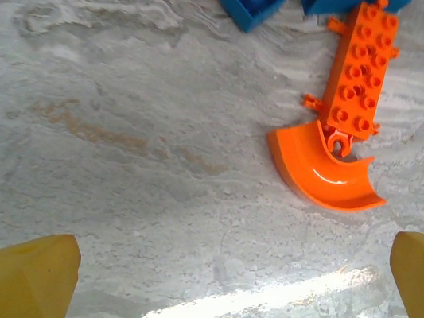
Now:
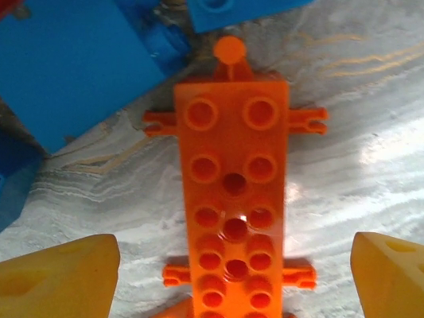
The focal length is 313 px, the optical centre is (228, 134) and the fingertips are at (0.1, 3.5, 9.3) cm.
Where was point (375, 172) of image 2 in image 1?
[408, 89]
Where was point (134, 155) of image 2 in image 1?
[312, 35]
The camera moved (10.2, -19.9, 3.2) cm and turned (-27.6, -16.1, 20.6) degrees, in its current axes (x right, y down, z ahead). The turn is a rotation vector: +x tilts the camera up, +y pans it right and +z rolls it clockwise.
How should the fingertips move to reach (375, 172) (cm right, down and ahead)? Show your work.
Match in image 1: (408, 89)
Lens distortion: small
With the camera's turn undone = (408, 89) rotated by (27.6, 16.1, -20.6) degrees = (563, -271)
Disparity in y = -271 − 172 = -443 px
Pixels from centre = -271 − 134 = -405 px
Depth = (focal length × move down − pixels from centre × move ahead) ÷ disparity = (313 × (-19.9) − (-405) × 3.2) ÷ (-443) = (-6228.7 − (-1296)) ÷ (-443) = -4932.7 ÷ (-443) = 11.1 cm
Right of the camera = (x − centre x) × depth ÷ focal length = (375 − 228) × 11.1 ÷ 313 = 5.2 cm
Down from the camera = (y − centre y) × depth ÷ focal length = (172 − 134) × 11.1 ÷ 313 = 1.3 cm
From the fingertips = (right, down, depth) − fingertips = (5.2, 1.3, 11.1) − (0.1, 3.5, 9.3) = (5.1, -2.2, 1.8) cm
Between the fingers? no
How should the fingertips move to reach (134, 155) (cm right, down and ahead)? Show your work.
Match in image 1: (312, 35)
Lens distortion: small
With the camera's turn undone = (312, 35) rotated by (27.6, 16.1, -20.6) degrees = (373, -277)
Disparity in y = -277 − 155 = -432 px
Pixels from centre = -277 − 134 = -411 px
Depth = (focal length × move down − pixels from centre × move ahead) ÷ disparity = (313 × (-19.9) − (-411) × 3.2) ÷ (-432) = (-6228.7 − (-1315.2)) ÷ (-432) = -4913.5 ÷ (-432) = 11.4 cm
Right of the camera = (x − centre x) × depth ÷ focal length = (134 − 228) × 11.4 ÷ 313 = -3.4 cm
Down from the camera = (y − centre y) × depth ÷ focal length = (155 − 134) × 11.4 ÷ 313 = 0.8 cm
From the fingertips = (right, down, depth) − fingertips = (-3.4, 0.8, 11.4) − (0.1, 3.5, 9.3) = (-3.5, -2.7, 2.1) cm
Between the fingers? no
